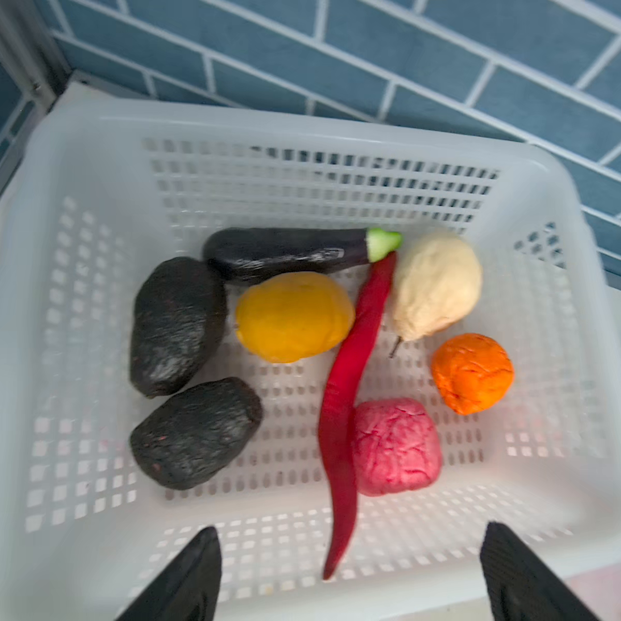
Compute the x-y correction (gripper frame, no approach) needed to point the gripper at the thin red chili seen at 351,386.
Right 0.3 centimeters and down 6.0 centimeters.

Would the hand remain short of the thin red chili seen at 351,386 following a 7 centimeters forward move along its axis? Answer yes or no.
Yes.

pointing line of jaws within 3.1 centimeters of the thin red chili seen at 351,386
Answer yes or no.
No.

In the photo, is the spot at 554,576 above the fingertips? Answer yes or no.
No.

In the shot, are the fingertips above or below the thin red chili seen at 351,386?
Below.

